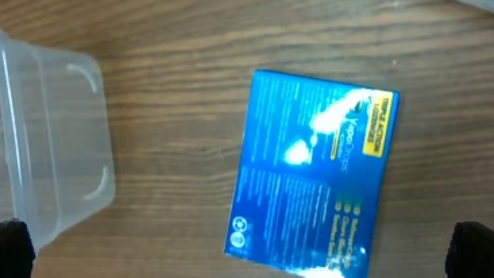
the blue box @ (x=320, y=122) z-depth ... 24.1 cm.
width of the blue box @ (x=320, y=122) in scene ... 7.8 cm.
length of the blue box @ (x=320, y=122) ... 10.9 cm.
